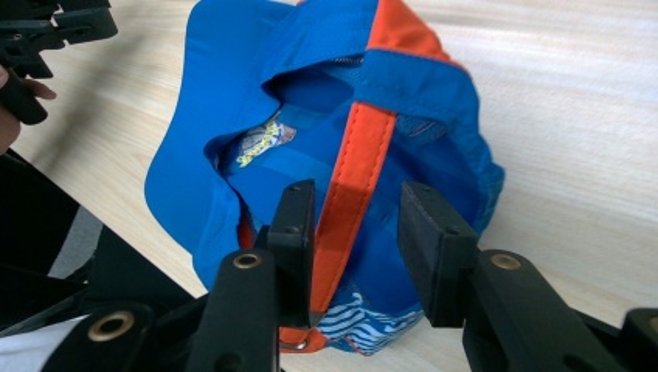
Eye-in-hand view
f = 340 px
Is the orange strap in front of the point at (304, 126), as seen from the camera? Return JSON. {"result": true}
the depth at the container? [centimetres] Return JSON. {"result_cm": null}
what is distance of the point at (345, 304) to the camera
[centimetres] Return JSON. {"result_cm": 12.9}
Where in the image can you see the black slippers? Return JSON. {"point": null}
